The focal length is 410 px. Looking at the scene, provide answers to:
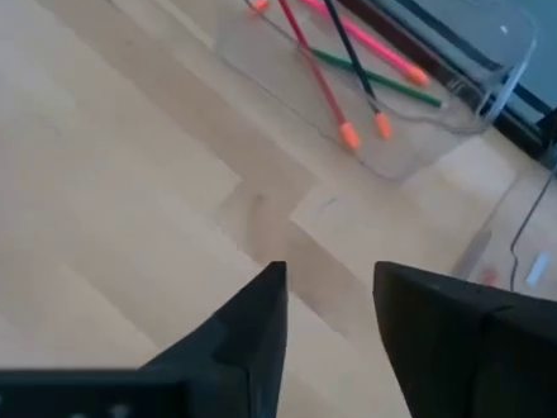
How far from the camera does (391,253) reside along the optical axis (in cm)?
36.0

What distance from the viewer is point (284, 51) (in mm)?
416

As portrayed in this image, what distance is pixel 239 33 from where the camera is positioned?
41.2cm

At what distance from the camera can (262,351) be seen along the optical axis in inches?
2.67

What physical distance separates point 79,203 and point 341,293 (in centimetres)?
21.5

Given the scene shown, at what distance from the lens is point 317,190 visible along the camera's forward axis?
1.206 feet

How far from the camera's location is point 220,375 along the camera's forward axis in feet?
0.166

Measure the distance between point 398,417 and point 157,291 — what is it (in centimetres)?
20.5

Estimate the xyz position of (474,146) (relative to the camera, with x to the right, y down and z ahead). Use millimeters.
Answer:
(205, -66, 424)

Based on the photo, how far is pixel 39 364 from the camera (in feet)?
0.909

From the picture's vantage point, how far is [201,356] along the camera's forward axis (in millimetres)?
61

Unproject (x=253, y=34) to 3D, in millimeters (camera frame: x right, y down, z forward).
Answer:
(-24, -173, 415)

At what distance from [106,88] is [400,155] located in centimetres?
27.3

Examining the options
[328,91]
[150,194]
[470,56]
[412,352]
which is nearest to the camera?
[412,352]

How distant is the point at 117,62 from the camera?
37.1 centimetres

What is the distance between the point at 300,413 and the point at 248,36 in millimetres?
343

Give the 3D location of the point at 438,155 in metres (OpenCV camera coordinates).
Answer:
(0.161, -0.054, 0.410)

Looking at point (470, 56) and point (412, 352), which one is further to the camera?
point (470, 56)

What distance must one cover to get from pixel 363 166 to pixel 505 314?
0.334 m

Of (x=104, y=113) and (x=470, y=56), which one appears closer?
(x=104, y=113)

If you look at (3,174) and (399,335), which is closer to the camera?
(399,335)

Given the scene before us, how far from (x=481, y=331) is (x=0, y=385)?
6.1cm

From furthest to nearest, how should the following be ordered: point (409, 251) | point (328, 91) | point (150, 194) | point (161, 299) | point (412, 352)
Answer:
point (328, 91), point (409, 251), point (150, 194), point (161, 299), point (412, 352)
